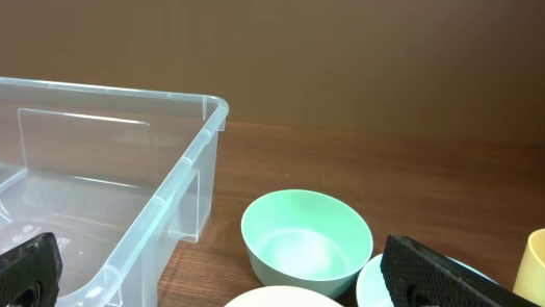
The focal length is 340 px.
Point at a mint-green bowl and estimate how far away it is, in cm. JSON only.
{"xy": [306, 232], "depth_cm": 36.3}
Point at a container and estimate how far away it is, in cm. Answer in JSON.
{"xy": [77, 160], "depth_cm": 44.8}
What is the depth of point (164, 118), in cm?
39.1
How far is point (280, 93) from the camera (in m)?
0.610
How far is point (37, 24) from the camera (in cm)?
62.0
